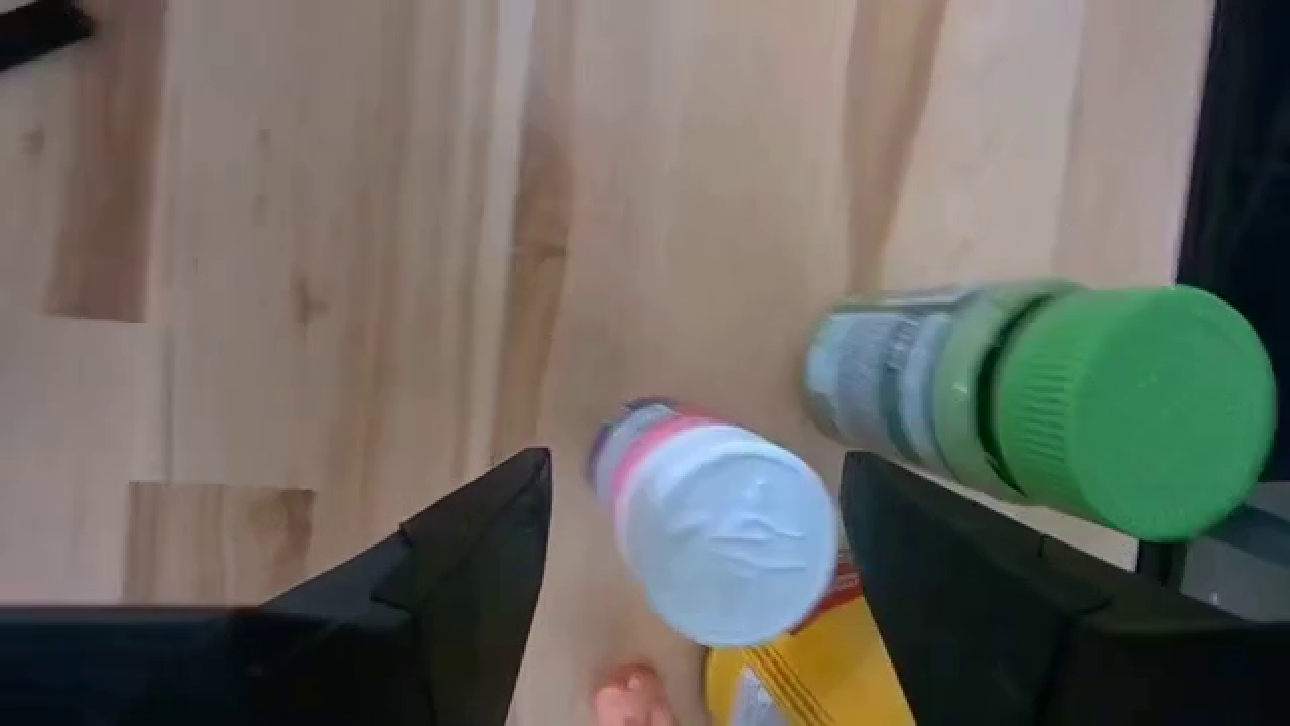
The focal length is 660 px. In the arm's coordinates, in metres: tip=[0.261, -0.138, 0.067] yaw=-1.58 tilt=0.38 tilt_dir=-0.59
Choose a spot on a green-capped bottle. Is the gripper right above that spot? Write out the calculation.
Green-capped bottle: pixel (1069, 406)
Spot straight below the gripper: (709, 482)
Error right in the picture: about 0.059 m
Error up in the picture: about 0.013 m
Picture right, in the arm's axes = (cos(yaw), sin(yaw)) = (cos(-1.58), sin(-1.58)) = (-0.009, -1.000)
Picture up, in the arm's axes = (-sin(yaw), cos(yaw)) = (1.000, -0.009)
Move = error right * picture right + error up * picture up = 0.059 * (-0.009, -1.000) + 0.013 * (1.000, -0.009) = (0.012, -0.059) m
New position = tip + move = (0.261, -0.138) + (0.012, -0.059) = (0.273, -0.197) m
Distance to move = sqrt(0.012^2 + (-0.059)^2) = 0.060 m
Lined up (within 0.02 m)? 0.060 >= 0.02, so no
